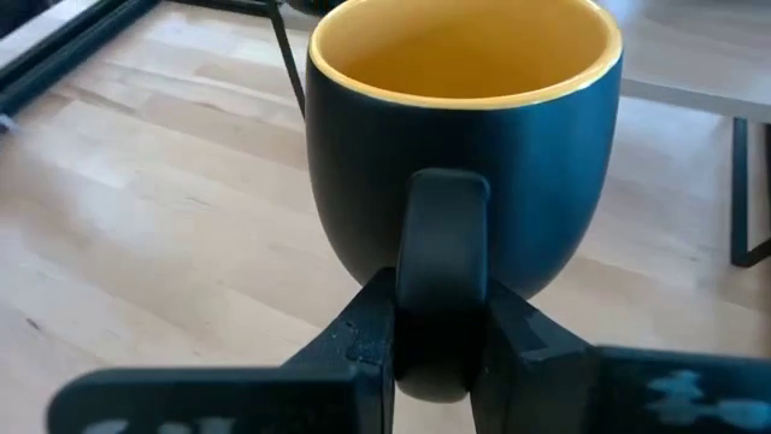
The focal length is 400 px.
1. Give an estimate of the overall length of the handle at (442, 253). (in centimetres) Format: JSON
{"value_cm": 5.5}
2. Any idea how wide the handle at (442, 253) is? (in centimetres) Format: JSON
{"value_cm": 1.9}
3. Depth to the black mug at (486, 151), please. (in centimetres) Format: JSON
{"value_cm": 9.6}
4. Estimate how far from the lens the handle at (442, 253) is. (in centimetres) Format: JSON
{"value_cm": 8.9}
